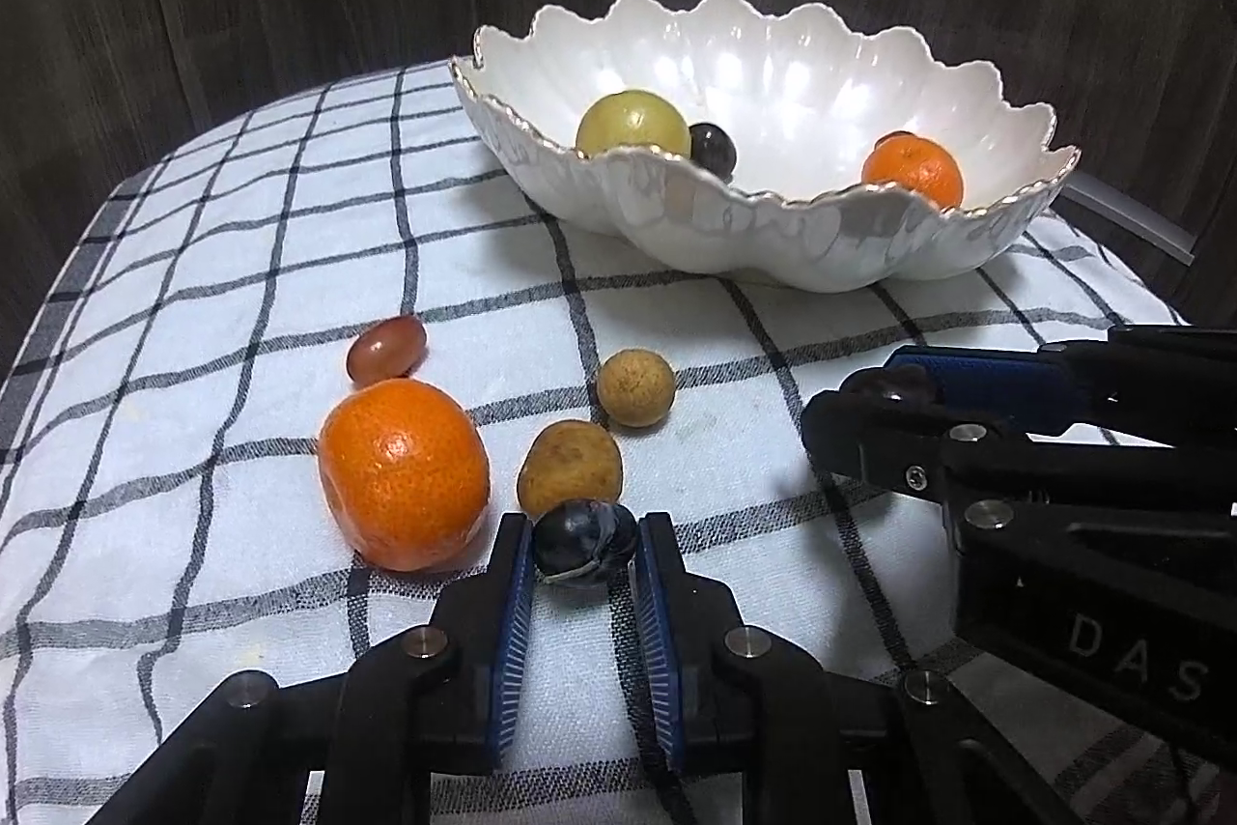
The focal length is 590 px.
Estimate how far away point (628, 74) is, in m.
0.32
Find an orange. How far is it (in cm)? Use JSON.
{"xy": [400, 457], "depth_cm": 11.9}
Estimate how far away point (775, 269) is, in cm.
17.3
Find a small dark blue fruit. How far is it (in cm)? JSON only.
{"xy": [582, 540], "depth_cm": 11.3}
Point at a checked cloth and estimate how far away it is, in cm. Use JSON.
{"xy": [143, 544], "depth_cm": 13.7}
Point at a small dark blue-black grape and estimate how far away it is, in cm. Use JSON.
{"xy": [712, 148], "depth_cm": 24.4}
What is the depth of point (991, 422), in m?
0.09
